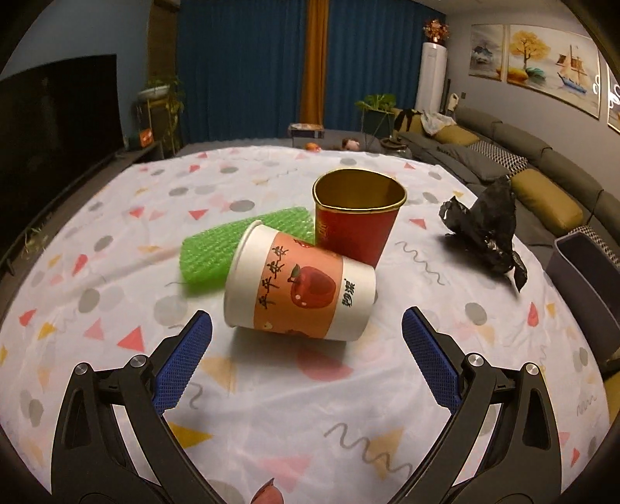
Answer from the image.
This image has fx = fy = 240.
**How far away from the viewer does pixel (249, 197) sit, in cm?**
Estimated at 30.8 cm.

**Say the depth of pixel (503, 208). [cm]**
It's 20.6 cm away.

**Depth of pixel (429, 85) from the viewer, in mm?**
2222 mm from the camera.

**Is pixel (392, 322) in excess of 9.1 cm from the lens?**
Yes

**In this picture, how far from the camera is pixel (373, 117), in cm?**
Its depth is about 109.3 cm.

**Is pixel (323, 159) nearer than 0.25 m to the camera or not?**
No

